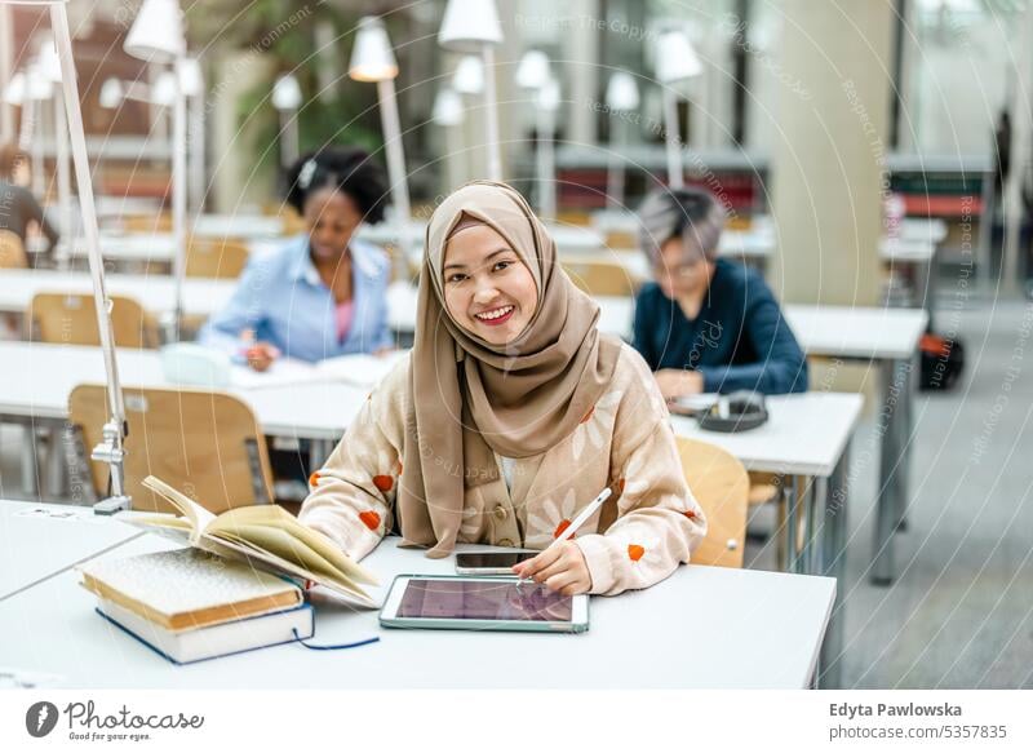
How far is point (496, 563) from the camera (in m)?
1.634
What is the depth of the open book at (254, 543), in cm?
141.0
